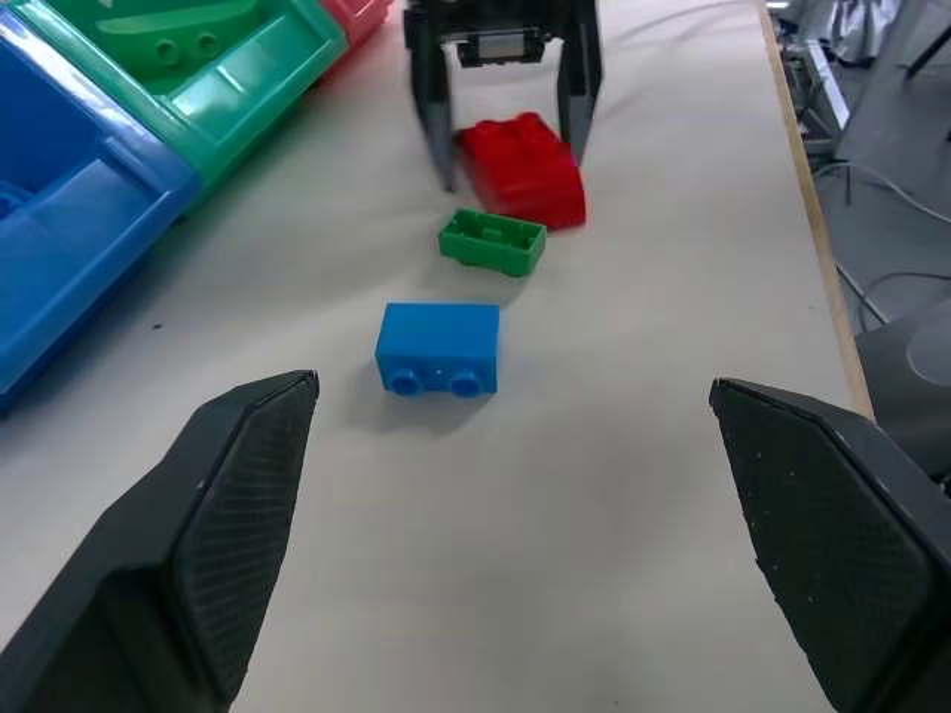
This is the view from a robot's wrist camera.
The side of the image the blue block at (434,348) must move toward to reach the blue bin at (94,186) is the left.
Vertical direction in the photo, the blue bin at (94,186) to the blue block at (434,348): down.
